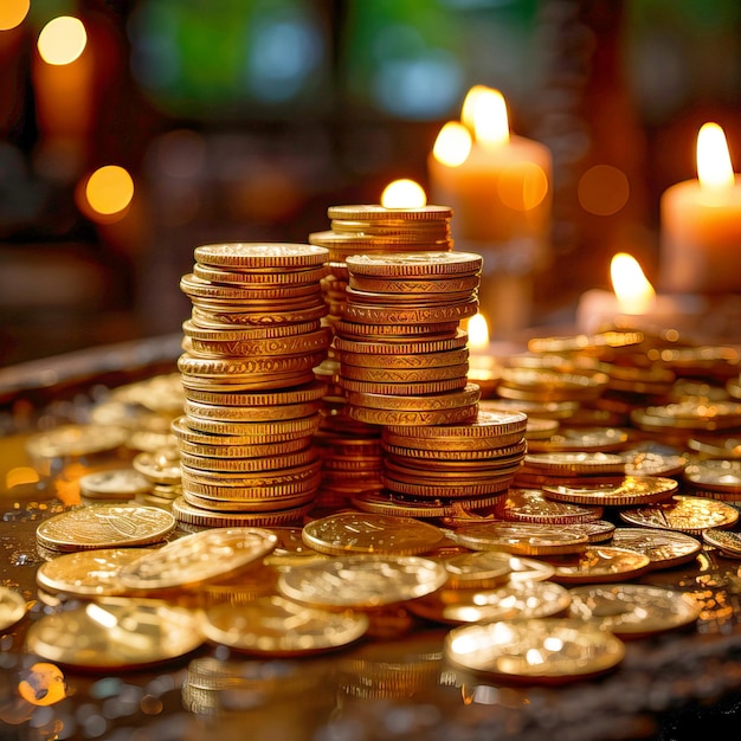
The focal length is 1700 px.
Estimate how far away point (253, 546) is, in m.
0.272
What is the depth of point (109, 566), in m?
0.277
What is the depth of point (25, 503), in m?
0.317
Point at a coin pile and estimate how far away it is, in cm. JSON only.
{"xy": [251, 385], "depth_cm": 29.5}
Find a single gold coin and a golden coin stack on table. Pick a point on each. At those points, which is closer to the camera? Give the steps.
Single gold coin: at (534, 649), depth ≈ 25.0 cm
Golden coin stack on table: at (345, 243), depth ≈ 31.8 cm
Depths: 25.0 < 31.8
Closer to the camera: single gold coin
